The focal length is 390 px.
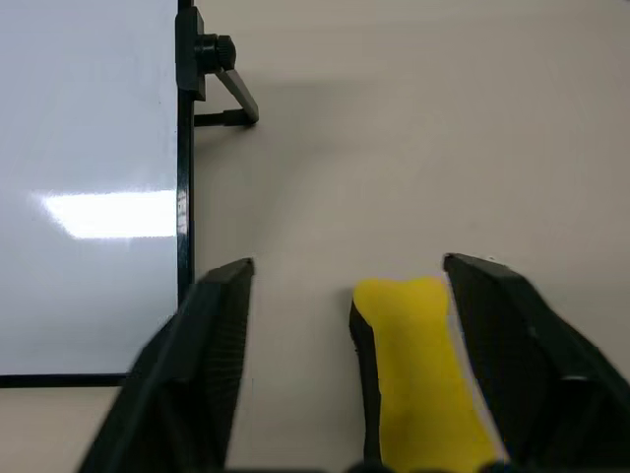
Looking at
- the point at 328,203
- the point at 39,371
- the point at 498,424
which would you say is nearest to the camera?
the point at 498,424

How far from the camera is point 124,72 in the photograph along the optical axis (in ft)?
0.51

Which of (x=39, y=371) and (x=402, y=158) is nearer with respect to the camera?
(x=39, y=371)

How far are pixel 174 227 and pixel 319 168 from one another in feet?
0.28

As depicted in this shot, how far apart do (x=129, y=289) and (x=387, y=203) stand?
0.410 feet

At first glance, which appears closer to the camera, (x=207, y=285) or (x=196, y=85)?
(x=207, y=285)

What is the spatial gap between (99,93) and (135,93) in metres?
0.01

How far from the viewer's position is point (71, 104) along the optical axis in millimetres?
154

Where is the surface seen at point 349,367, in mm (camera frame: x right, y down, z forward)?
(17, 54, 159)

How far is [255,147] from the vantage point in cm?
21.0

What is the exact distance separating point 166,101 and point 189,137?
0.058ft

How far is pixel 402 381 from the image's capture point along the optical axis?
0.13 m

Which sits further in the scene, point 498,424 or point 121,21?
point 121,21

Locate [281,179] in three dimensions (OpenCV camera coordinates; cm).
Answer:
(-1.5, -2.9, 20.1)

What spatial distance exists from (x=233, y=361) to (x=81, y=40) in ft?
0.50

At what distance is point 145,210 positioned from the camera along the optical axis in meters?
0.15

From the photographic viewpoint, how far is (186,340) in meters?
0.07

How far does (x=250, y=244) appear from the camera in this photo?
0.596 ft

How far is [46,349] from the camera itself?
14.1cm

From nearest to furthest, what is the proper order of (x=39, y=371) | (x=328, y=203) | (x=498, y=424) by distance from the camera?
(x=498, y=424), (x=39, y=371), (x=328, y=203)

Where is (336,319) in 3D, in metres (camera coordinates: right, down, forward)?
(0.012, 0.036, 0.170)

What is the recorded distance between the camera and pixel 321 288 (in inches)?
6.91
